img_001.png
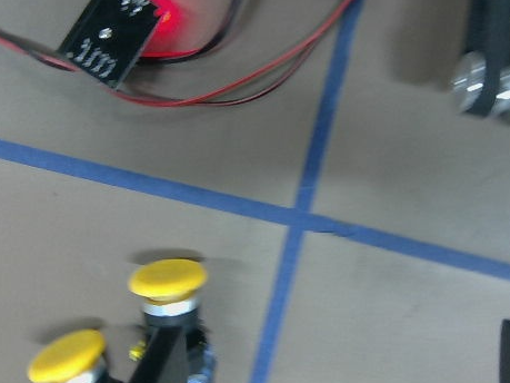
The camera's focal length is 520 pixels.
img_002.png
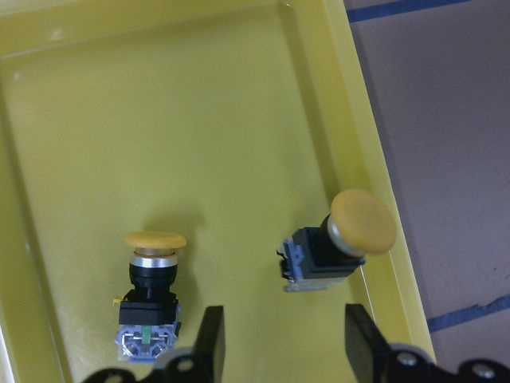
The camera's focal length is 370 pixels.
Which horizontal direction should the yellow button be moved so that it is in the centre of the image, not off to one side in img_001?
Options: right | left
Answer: right
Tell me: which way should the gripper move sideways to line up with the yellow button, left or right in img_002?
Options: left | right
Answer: right
